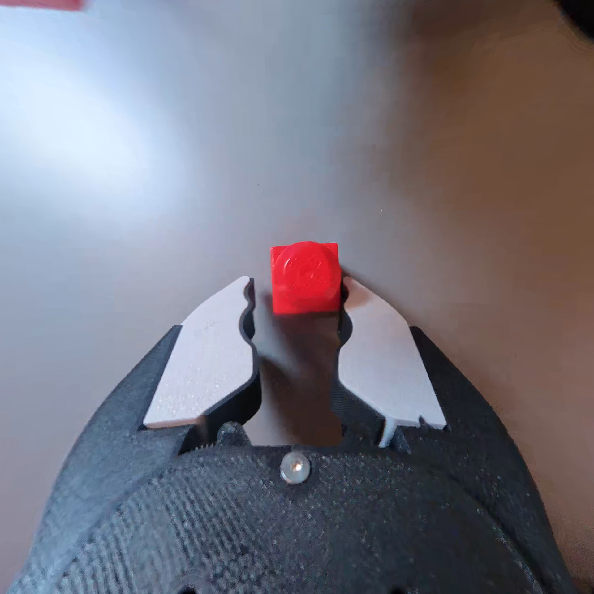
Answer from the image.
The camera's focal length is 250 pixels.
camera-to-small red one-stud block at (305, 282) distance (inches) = 4
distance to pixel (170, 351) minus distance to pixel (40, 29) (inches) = -3
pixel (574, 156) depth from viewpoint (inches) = 6
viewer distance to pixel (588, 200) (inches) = 6
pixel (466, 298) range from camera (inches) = 6
